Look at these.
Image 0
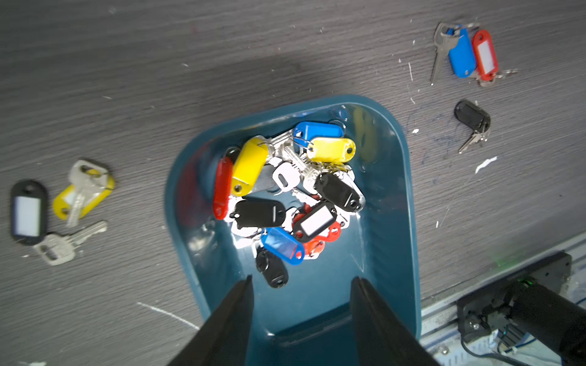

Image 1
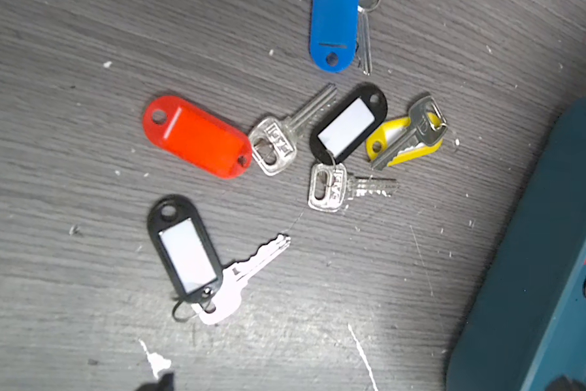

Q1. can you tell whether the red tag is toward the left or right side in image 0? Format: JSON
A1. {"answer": "right"}

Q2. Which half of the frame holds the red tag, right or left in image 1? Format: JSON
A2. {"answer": "left"}

